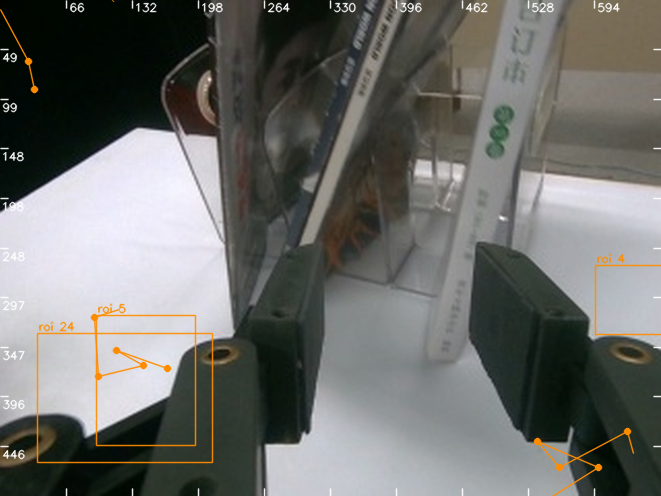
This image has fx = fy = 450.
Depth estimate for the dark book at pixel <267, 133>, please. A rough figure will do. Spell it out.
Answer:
twenty-five centimetres
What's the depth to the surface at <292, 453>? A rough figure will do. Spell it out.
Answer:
twenty-five centimetres
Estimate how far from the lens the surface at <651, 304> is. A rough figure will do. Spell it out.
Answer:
twenty-seven centimetres
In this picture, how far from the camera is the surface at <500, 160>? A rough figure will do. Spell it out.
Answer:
seventeen centimetres
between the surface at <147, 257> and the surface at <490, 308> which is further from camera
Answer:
the surface at <147, 257>
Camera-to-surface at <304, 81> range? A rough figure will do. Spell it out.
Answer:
twenty-six centimetres
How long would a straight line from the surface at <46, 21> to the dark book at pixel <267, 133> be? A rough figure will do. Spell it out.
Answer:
one hundred thirty-two centimetres
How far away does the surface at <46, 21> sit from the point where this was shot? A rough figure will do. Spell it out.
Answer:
one hundred twenty-three centimetres
